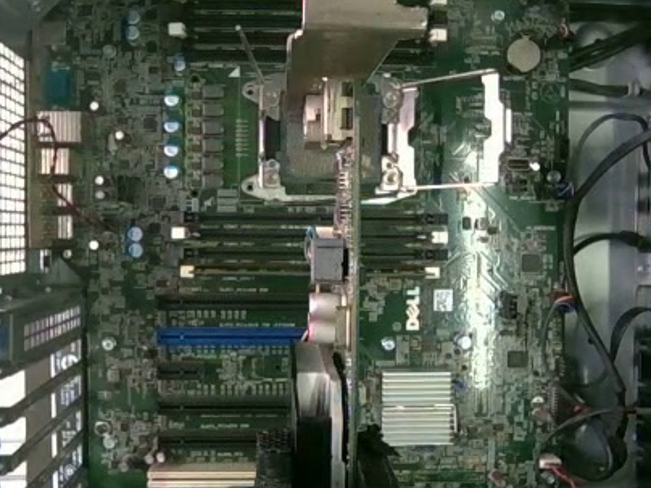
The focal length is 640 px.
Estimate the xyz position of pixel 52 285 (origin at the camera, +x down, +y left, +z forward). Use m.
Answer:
(0.023, 0.148, 0.335)

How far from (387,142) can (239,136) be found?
8.6 centimetres

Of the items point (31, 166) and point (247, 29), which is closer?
point (31, 166)

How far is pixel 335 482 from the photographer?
0.131 meters

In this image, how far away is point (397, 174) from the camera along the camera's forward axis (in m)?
0.371

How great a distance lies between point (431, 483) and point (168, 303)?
0.623 ft

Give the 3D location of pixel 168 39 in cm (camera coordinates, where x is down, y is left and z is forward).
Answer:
(-11.8, 9.1, 36.4)

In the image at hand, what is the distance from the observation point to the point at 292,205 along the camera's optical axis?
37.1cm

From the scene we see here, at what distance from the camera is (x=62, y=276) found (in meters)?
0.351

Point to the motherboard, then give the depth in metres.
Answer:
(232, 186), 0.369 metres

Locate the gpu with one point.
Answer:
[331, 268]

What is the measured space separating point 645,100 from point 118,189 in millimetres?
322

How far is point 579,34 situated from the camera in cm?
39.9

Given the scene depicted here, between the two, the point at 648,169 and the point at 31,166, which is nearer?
the point at 31,166

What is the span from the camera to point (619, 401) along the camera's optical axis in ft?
1.163

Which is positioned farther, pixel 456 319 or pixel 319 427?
pixel 456 319

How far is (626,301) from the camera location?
0.404m

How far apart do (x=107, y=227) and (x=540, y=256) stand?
0.842 feet

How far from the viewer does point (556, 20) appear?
384 mm
